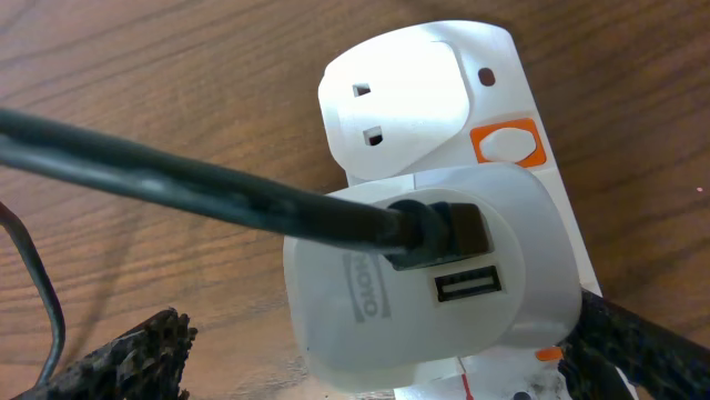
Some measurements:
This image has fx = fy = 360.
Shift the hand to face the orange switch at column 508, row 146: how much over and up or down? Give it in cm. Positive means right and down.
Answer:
4.9, -4.0
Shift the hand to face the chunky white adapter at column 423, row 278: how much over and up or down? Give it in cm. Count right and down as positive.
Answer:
1.6, -2.3
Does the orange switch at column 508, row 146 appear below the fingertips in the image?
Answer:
no
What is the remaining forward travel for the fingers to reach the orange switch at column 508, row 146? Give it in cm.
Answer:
3.7
